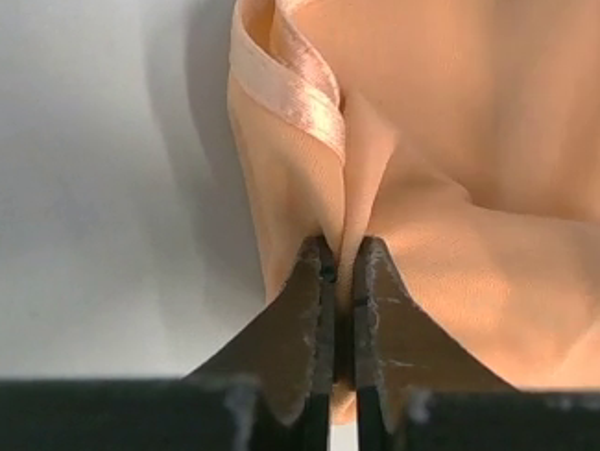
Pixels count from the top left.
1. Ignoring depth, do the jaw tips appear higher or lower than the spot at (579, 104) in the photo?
Lower
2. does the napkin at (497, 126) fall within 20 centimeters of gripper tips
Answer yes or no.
Yes
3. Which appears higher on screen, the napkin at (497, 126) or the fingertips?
The napkin at (497, 126)
